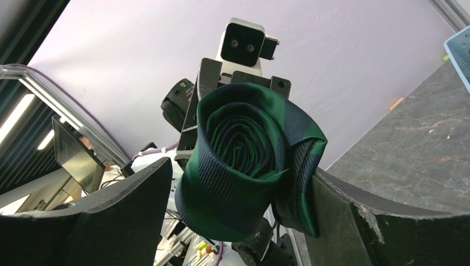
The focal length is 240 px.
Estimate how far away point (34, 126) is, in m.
3.28
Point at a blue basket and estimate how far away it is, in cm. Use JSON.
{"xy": [457, 44], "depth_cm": 52.1}
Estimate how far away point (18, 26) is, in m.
2.03
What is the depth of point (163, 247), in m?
1.41
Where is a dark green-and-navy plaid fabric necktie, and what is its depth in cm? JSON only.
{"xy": [251, 165], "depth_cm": 13.9}
